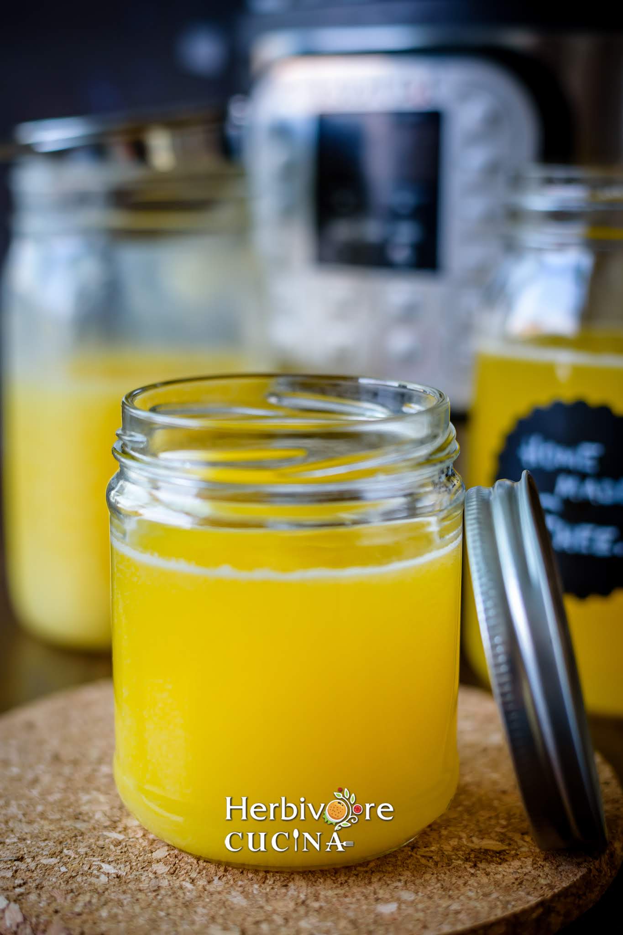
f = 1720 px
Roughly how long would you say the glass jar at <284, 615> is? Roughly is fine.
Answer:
10 centimetres
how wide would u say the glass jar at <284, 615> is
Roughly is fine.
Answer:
7 centimetres
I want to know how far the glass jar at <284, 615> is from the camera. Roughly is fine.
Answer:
34 centimetres
